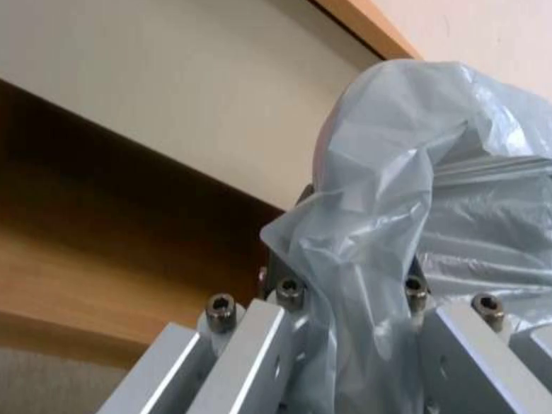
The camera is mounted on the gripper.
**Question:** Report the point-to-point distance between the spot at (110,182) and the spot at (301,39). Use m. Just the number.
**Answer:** 0.41

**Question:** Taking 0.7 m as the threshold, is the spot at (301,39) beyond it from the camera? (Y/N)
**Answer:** N

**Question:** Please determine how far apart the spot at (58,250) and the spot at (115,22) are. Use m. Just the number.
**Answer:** 0.29

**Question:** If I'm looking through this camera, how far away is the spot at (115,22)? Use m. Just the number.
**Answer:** 0.26

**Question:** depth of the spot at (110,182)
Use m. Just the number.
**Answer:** 0.57

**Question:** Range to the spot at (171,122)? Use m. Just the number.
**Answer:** 0.30

